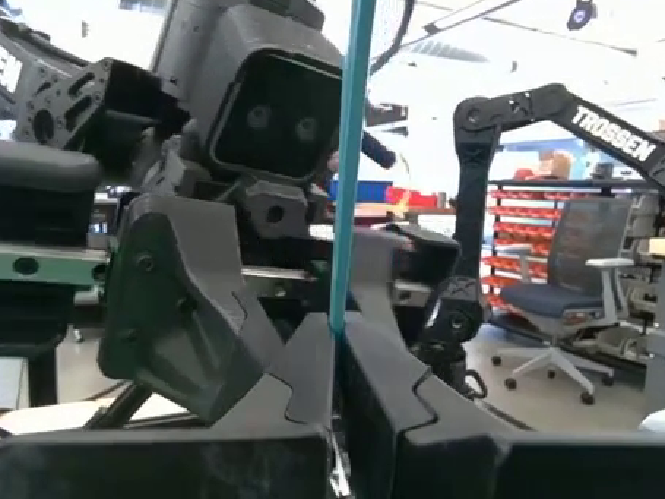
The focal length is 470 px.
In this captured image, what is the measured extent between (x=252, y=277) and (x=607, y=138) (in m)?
0.788

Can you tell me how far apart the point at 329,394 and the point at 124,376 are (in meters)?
0.098

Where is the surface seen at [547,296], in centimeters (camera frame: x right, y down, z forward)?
(124.7, 27.4, 285.7)

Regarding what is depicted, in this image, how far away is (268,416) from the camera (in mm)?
61

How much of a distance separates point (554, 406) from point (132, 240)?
9.131ft

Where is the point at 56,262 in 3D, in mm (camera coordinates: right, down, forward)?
(-79, 4, 128)

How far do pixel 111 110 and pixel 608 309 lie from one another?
284.1 cm

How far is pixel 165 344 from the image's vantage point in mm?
137

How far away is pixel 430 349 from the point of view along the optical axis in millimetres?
653

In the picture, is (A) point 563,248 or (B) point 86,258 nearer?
(B) point 86,258

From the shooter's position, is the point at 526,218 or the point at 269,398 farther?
the point at 526,218

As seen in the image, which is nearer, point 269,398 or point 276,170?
point 269,398

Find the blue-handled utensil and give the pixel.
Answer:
[345, 161]

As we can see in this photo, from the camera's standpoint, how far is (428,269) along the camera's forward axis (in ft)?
0.692

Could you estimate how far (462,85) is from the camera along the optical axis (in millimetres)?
4994

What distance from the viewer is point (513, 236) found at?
3486mm

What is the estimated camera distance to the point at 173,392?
13.1cm

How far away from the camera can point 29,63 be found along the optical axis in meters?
0.250
